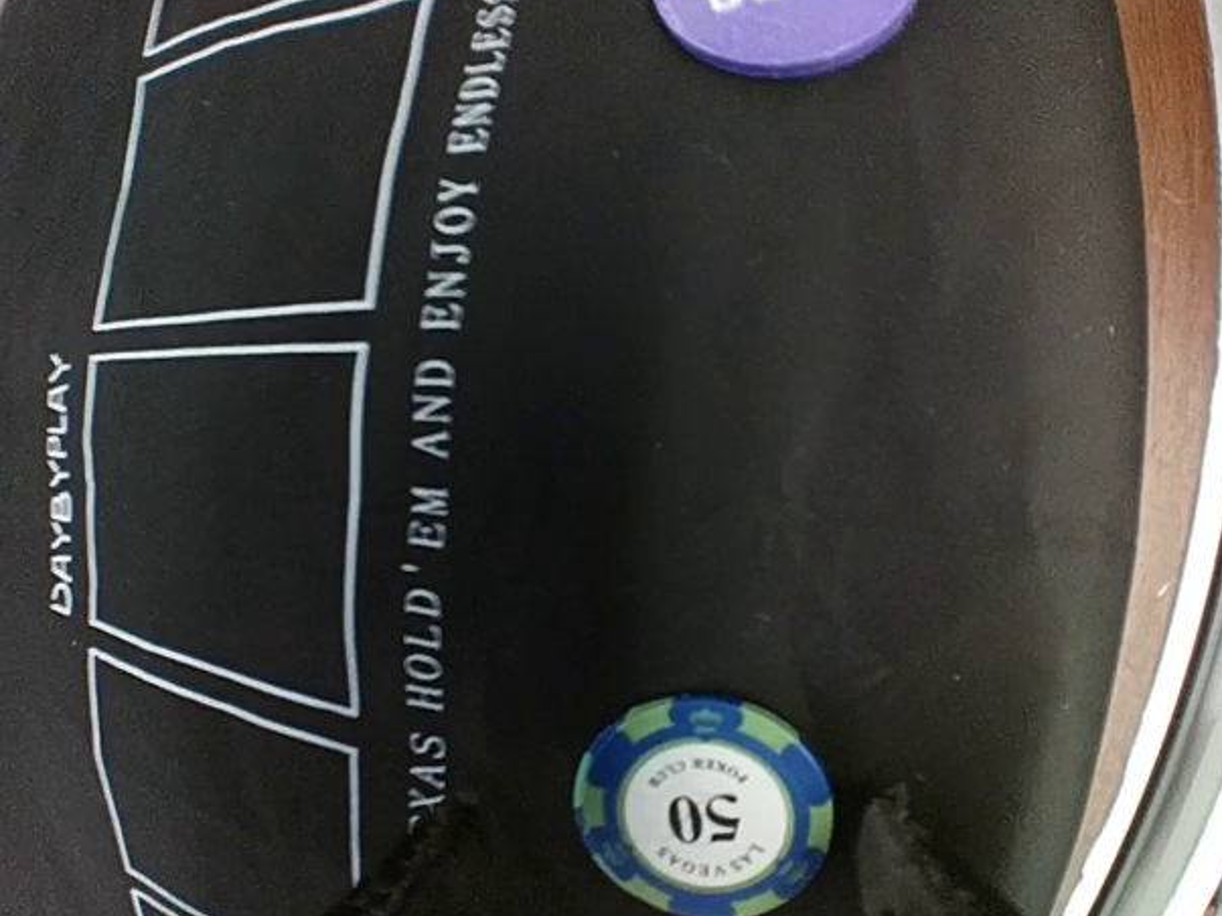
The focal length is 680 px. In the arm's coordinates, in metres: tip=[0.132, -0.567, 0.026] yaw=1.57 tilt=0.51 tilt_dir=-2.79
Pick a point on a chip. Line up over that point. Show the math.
Chip: at (700, 799)
Where the gripper would land: (680, 820)
Offset right in the picture ≈ 0.004 m
Offset up in the picture ≈ 0.004 m
Picture right, in the arm's axes = (cos(yaw), sin(yaw)) = (cos(1.57), sin(1.57)) = (0.001, 1.000)
Picture up, in the arm's axes = (-sin(yaw), cos(yaw)) = (-1.000, 0.001)
Move = offset right · picture right + offset up · picture up = 0.004 · (0.001, 1.000) + 0.004 · (-1.000, 0.001) = (-0.004, 0.004) m
New position = tip + move = (0.132, -0.567) + (-0.004, 0.004) = (0.128, -0.563) m
Length of the move = √((-0.004)² + 0.004²) = 0.006 m
Already lined up (within 0.02 m)? 0.006 < 0.02, so yes
